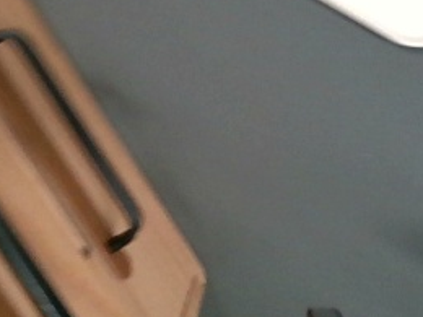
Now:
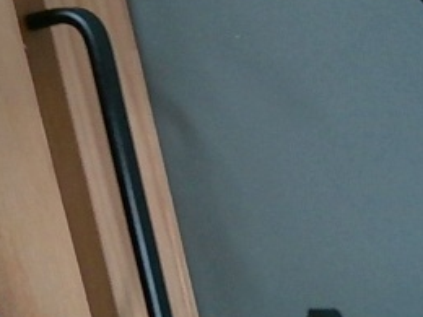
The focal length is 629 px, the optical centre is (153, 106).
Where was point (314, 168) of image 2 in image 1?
[207, 85]
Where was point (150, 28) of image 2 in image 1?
[61, 31]
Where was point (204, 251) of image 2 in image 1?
[157, 174]
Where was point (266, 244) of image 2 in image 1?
[196, 151]
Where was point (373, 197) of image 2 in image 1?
[252, 90]
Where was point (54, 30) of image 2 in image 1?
out of view
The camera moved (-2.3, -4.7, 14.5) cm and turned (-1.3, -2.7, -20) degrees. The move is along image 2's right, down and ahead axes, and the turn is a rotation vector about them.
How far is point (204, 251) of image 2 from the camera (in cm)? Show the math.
In image 1: (157, 174)
Lens distortion: small
Without the rotation = (157, 174) rotated by (1.3, 2.7, 20) degrees = (165, 162)
Disparity in y = 162 - 251 = -89 px
Pixels from centre = 162 - 106 = 56 px
Depth = (focal length * move down - pixels from centre * move ahead) / disparity = (629 * (-4.7) - 56 * 14.5) / (-89) = (-2956.3 - 812) / (-89) = -3768.3 / (-89) = 42.3 cm
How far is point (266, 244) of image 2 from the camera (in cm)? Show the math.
In image 1: (196, 151)
Lens distortion: small
Without the rotation = (196, 151) rotated by (1.3, 2.7, 20) degrees = (210, 154)
Disparity in y = 154 - 244 = -90 px
Pixels from centre = 154 - 106 = 48 px
Depth = (focal length * move down - pixels from centre * move ahead) / disparity = (629 * (-4.7) - 48 * 14.5) / (-90) = (-2956.3 - 696) / (-90) = -3652.3 / (-90) = 40.6 cm
